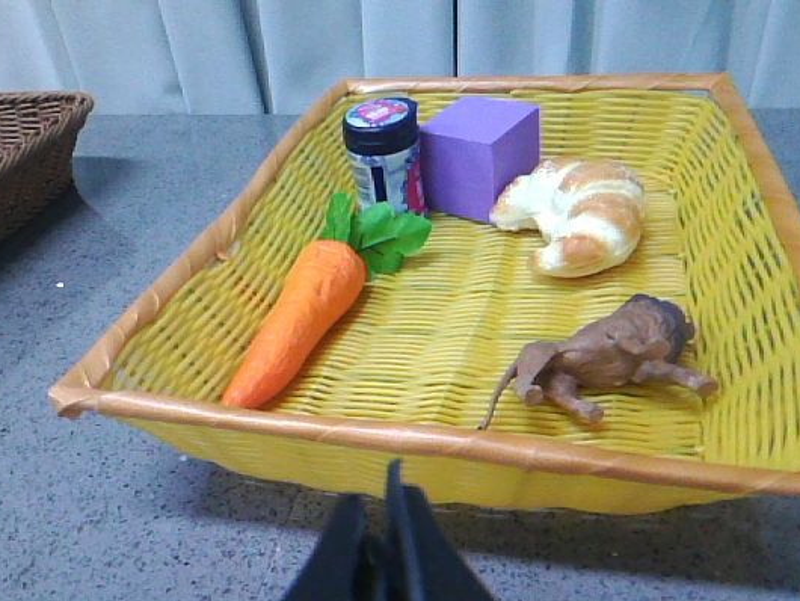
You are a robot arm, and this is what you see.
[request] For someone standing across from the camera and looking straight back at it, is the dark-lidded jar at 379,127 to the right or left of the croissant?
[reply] right
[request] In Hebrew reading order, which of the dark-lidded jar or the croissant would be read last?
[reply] the dark-lidded jar
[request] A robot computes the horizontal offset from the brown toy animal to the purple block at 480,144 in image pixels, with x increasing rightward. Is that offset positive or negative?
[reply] negative
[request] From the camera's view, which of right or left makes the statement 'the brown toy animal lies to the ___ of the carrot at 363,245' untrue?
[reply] left
